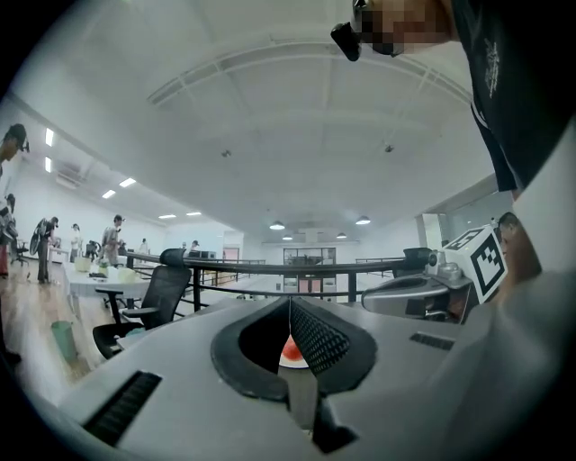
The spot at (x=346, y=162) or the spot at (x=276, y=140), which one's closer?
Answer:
spot at (x=276, y=140)
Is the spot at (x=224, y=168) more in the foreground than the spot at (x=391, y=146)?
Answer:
No.
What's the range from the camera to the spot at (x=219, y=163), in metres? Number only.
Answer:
3.11
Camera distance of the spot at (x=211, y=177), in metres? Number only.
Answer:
3.05
